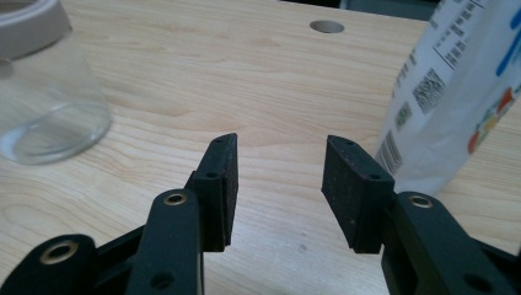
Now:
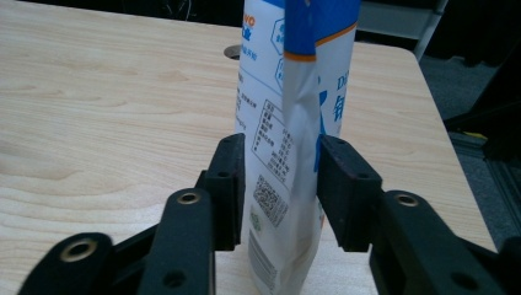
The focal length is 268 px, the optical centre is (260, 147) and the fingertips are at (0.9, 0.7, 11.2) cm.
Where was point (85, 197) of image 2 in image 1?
[202, 132]
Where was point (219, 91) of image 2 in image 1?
[312, 57]
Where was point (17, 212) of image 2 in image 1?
[144, 138]
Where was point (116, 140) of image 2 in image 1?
[221, 89]
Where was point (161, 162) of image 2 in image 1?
[268, 111]
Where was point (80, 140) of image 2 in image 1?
[188, 87]
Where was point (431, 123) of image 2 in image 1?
out of view
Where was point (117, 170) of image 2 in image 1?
[227, 113]
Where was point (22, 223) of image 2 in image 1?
[150, 147]
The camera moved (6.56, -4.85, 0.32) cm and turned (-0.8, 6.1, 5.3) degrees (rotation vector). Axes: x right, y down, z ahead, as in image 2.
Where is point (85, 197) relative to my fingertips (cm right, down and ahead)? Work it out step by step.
Match in image 1: (202, 132)
Lens distortion: small
Corrected for the turn = (202, 132) rotated by (0.8, -6.1, -5.3) degrees = (170, 135)
Disparity in x = 170 - 85 = 85 px
Pixels from centre = 170 - 260 = -90 px
Depth = (focal length × move right - pixels from centre × move ahead) / disparity = (268 × 6.56 - (-90) × 0.32) / 85 = (1758.08 - (-28.8)) / 85 = 1786.88 / 85 = 21.0 cm
Right of the camera = (x - centre x) × depth / focal length = (85 - 260) × 21.0 / 268 = -13.7 cm
Down from the camera = (y - centre y) × depth / focal length = (197 - 147) × 21.0 / 268 = 3.9 cm
Offset = (right, down, depth) - fingertips = (-13.7, 3.9, 21.0) - (0.9, 0.7, 11.2) = (-14.6, 3.2, 9.8) cm
Between the fingers? no
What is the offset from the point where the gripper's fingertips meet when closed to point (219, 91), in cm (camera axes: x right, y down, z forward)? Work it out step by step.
Match in image 1: (312, 57)
Lens distortion: small
Corrected for the turn = (312, 57) rotated by (0.8, -6.1, -5.3) degrees = (275, 51)
Disparity in x = 275 - 219 = 56 px
Pixels from centre = 275 - 260 = 15 px
Depth = (focal length × move right - pixels from centre × move ahead) / disparity = (268 × 6.56 - 15 × 0.32) / 56 = (1758.08 - 4.8) / 56 = 1753.28 / 56 = 31.3 cm
Right of the camera = (x - centre x) × depth / focal length = (219 - 260) × 31.3 / 268 = -4.8 cm
Down from the camera = (y - centre y) × depth / focal length = (91 - 147) × 31.3 / 268 = -6.5 cm
Offset = (right, down, depth) - fingertips = (-4.8, -6.5, 31.3) - (0.9, 0.7, 11.2) = (-5.7, -7.2, 20.1) cm
Between the fingers? no
